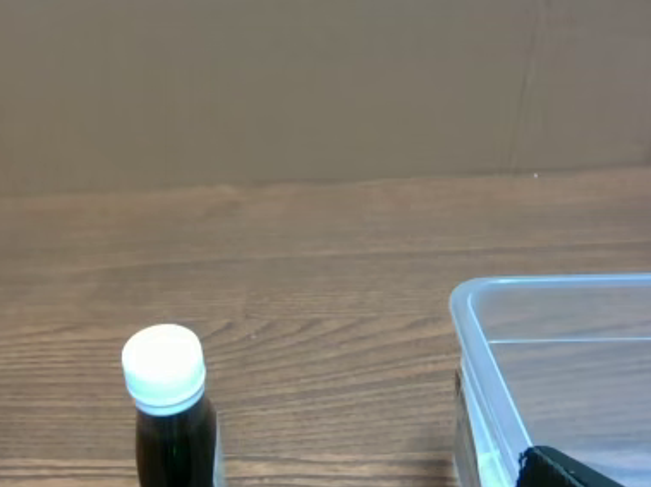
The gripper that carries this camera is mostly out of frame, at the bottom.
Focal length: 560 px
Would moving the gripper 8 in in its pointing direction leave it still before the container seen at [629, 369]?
No.

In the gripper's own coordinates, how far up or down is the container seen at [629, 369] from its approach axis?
Go 91 mm down.

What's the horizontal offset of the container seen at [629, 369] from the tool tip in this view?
From here, 187 mm to the right.

